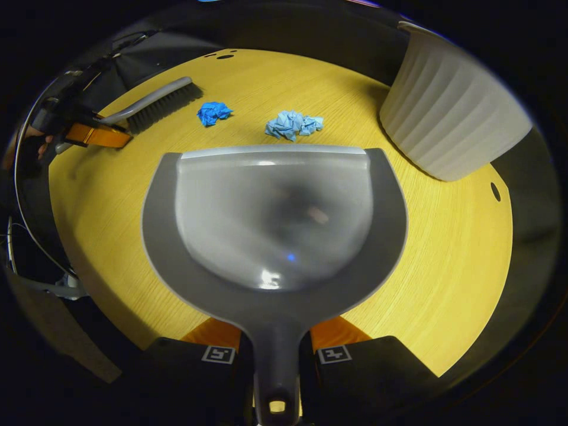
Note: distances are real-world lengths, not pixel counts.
**Based on this photo, what's the distance between the spot at pixel <281, 135> and the spot at pixel <272, 291>?**
approx 19.9 cm

**which is deeper the spot at pixel <299, 96> or the spot at pixel <281, 135>**
I'd go with the spot at pixel <299, 96>.

**Is it the spot at pixel <272, 291> or the spot at pixel <410, 138> that's farther from the camera?**
the spot at pixel <410, 138>

**How far from the spot at pixel <299, 96> is the spot at pixel <225, 120>?**
It comes to 13.2 cm.

**what depth is the spot at pixel <136, 319> at**
That's 13.1 cm.

**I need to know which is nearer the camera, the spot at pixel <225, 120> or the spot at pixel <368, 268>.**
The spot at pixel <368, 268> sits closer.

